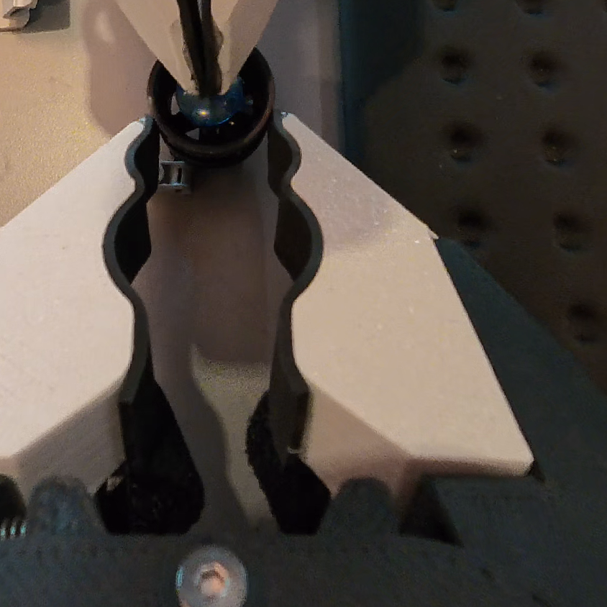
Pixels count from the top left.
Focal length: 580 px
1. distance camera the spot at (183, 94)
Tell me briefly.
The camera is separated from the spot at (183, 94) by 0.13 m.
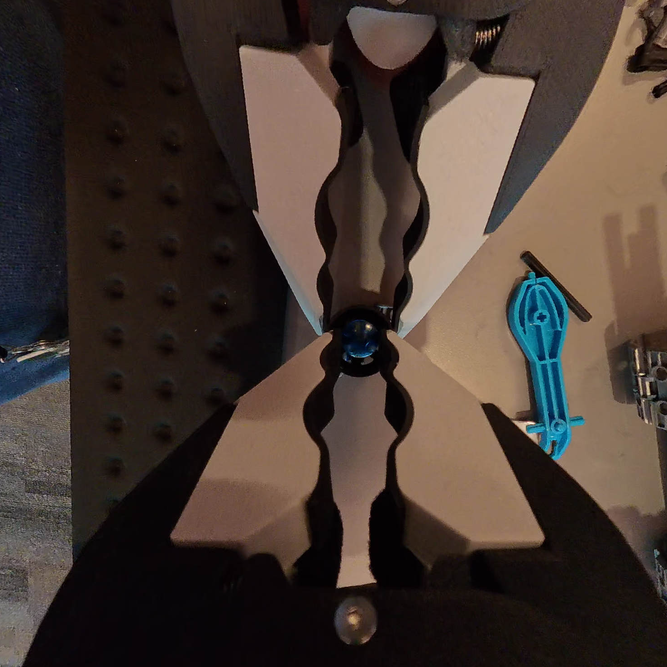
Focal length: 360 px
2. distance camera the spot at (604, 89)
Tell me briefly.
The camera is separated from the spot at (604, 89) by 0.17 m.
